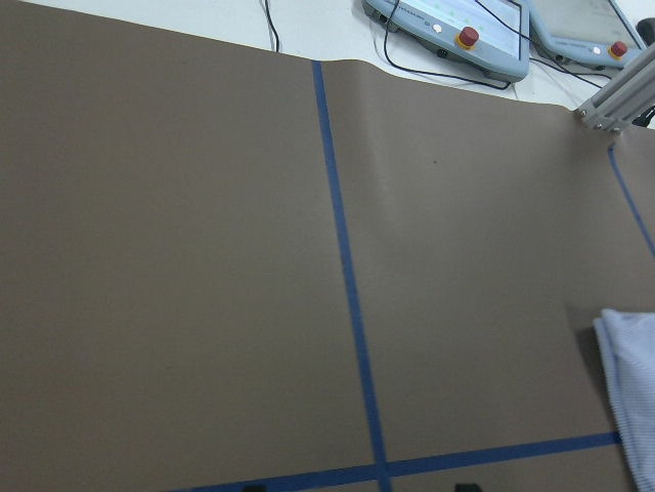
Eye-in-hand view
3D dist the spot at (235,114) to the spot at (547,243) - 343 mm
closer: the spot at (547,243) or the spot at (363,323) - The spot at (363,323)
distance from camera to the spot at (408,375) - 378 mm
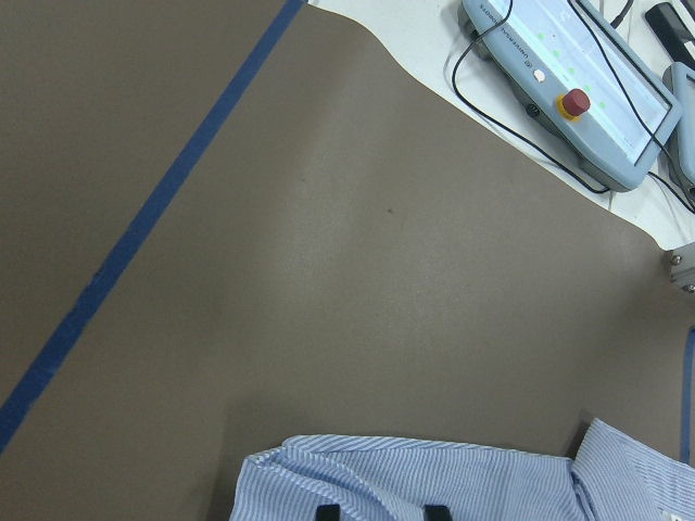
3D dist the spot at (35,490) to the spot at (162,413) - 55 mm
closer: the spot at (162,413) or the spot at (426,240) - The spot at (162,413)
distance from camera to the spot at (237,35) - 322 mm
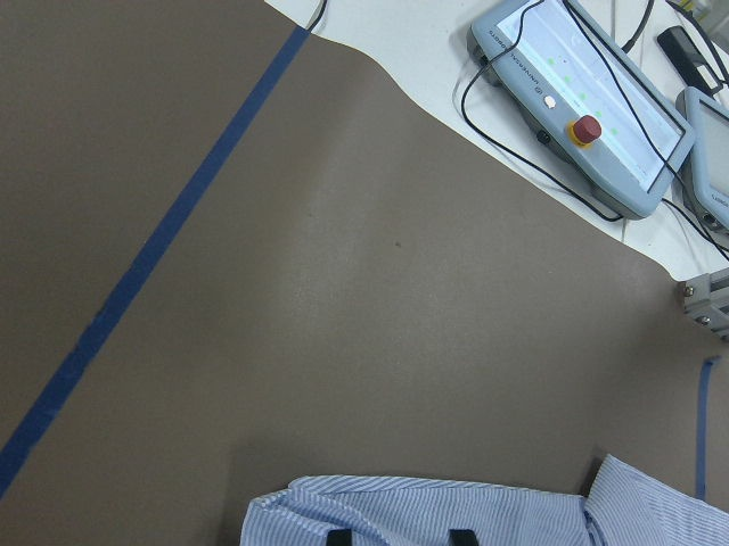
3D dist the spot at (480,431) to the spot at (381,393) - 68 mm
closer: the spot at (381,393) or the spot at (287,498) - The spot at (287,498)
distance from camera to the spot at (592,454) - 347 mm
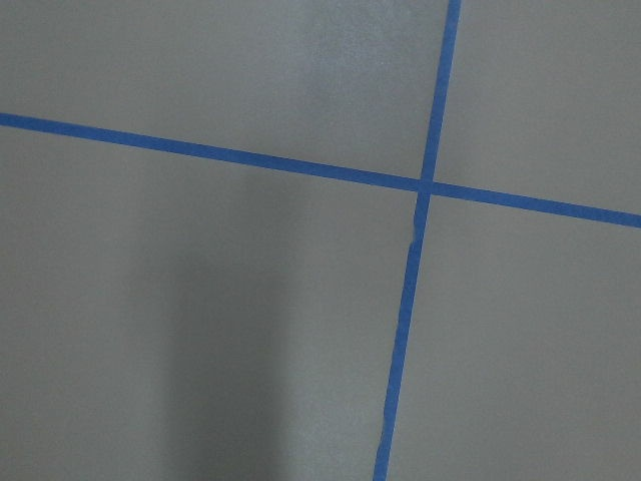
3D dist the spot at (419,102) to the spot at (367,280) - 146 mm
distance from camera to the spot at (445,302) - 361 mm
